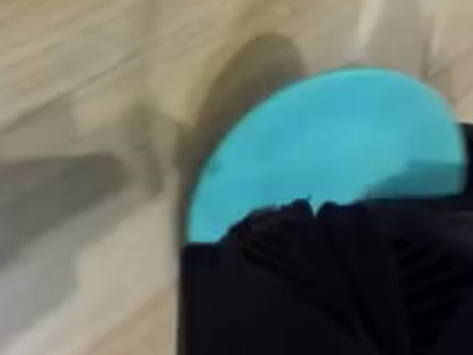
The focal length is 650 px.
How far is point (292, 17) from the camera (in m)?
0.267
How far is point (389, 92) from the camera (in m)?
0.243
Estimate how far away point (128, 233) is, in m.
0.228
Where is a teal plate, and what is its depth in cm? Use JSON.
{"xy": [351, 137], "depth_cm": 25.0}
